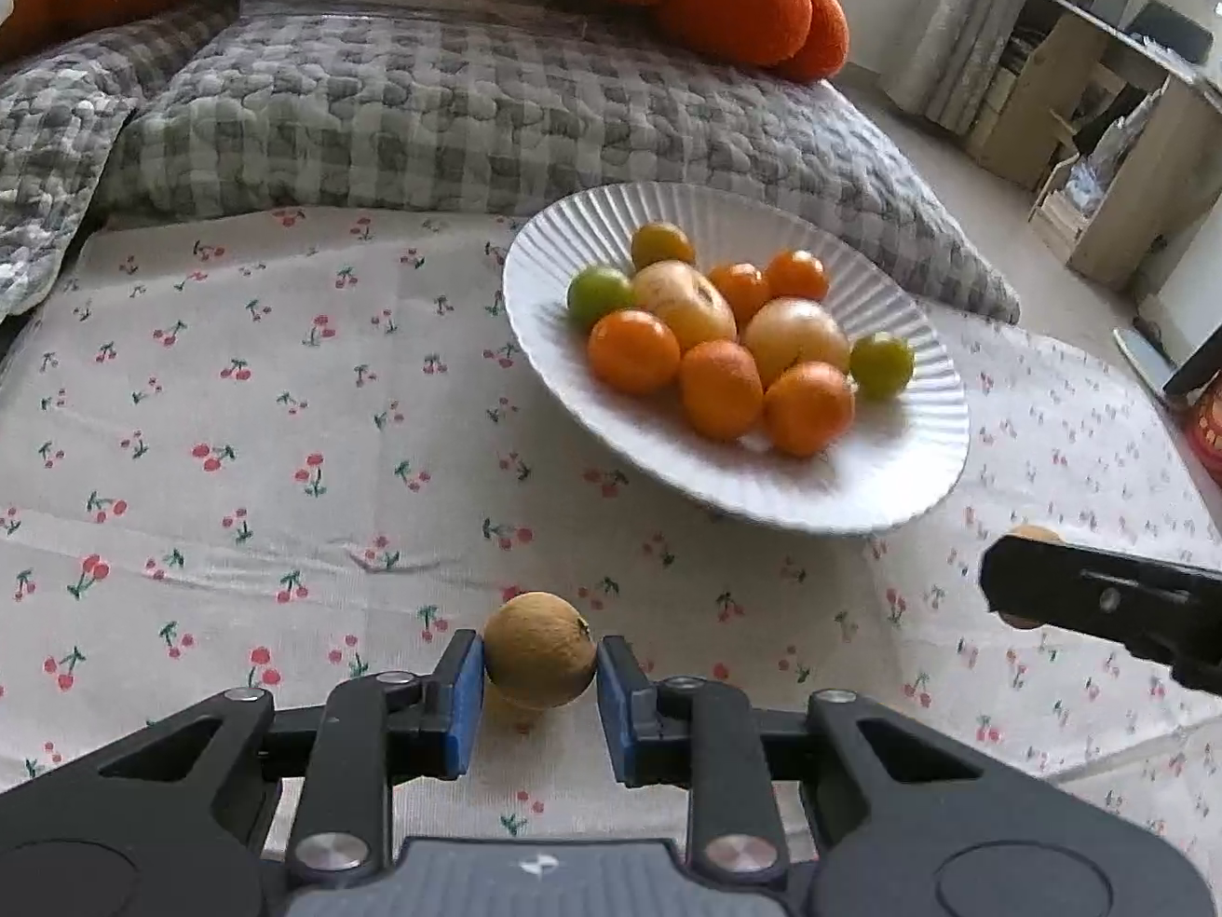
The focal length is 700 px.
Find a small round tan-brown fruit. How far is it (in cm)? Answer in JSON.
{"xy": [541, 650], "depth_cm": 14.3}
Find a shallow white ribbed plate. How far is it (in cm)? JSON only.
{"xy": [802, 497], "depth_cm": 23.9}
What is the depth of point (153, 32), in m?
0.37
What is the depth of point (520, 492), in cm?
25.9
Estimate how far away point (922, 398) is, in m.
0.28
